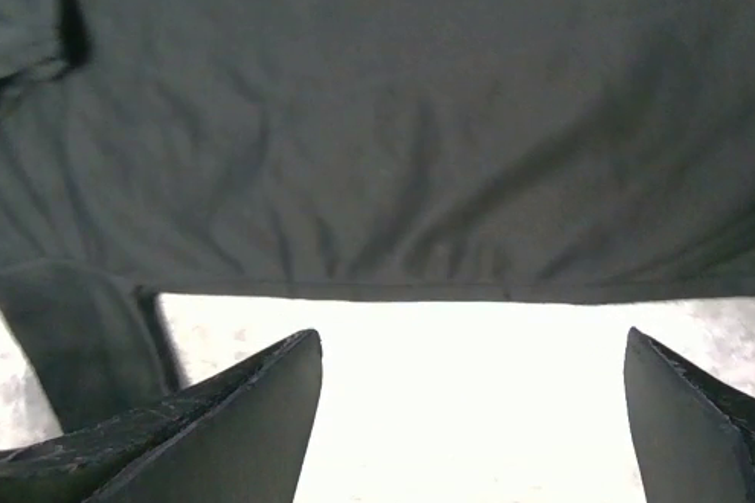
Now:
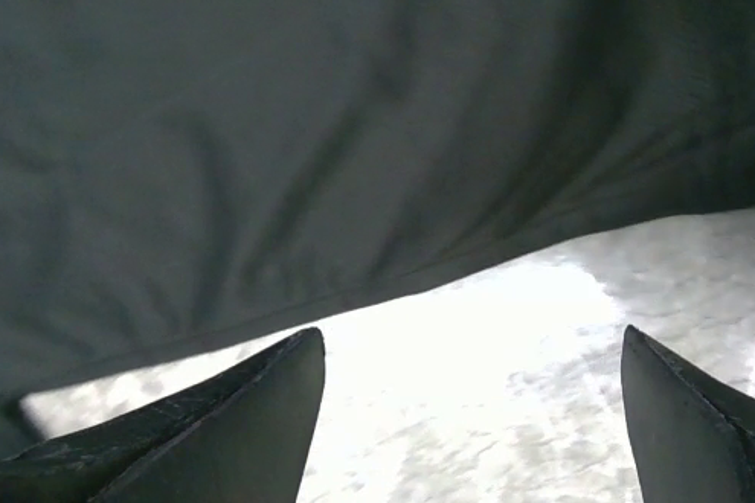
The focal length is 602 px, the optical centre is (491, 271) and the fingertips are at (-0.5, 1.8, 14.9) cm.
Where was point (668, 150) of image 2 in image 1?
out of view
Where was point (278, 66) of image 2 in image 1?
[517, 74]
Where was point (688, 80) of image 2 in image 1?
out of view
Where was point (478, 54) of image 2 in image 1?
[711, 117]
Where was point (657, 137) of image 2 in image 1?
out of view
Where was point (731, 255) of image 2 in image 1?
out of view
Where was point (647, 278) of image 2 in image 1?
out of view
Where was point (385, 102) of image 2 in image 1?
[607, 132]
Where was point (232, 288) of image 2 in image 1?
[400, 252]
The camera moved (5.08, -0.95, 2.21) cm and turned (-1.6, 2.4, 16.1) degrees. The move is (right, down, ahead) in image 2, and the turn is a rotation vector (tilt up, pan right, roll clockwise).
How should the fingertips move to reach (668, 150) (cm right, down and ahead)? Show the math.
In image 1: out of view, so can't triangulate
Depth by eye: about 16.8 cm
Right of the camera = (x - centre x) * depth / focal length = (668 - 491) * 16.8 / 602 = 4.9 cm
Down from the camera = (y - centre y) * depth / focal length = (150 - 271) * 16.8 / 602 = -3.4 cm
From the fingertips = (right, down, depth) - fingertips = (4.9, -3.4, 16.8) - (-0.5, 1.8, 14.9) = (5.4, -5.2, 1.9) cm
Between the fingers? no
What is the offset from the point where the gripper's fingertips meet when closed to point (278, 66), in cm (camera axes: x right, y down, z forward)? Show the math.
In image 1: (517, 74)
Lens distortion: small
Without the rotation = (517, 74) rotated by (1.6, -2.4, -16.1) degrees = (434, 59)
Shift in x = 434 - 278 = 156 px
Pixels from centre = 434 - 491 = -57 px
Depth = (focal length * move right - pixels from centre * move ahead) / shift = (602 * 5.08 - (-57) * 2.21) / 156 = (3058.16 - (-125.97)) / 156 = 3184.13 / 156 = 20.4 cm
Right of the camera = (x - centre x) * depth / focal length = (278 - 491) * 20.4 / 602 = -7.2 cm
Down from the camera = (y - centre y) * depth / focal length = (66 - 271) * 20.4 / 602 = -6.9 cm
From the fingertips = (right, down, depth) - fingertips = (-7.2, -6.9, 20.4) - (-0.5, 1.8, 14.9) = (-6.7, -8.7, 5.5) cm
Between the fingers? no
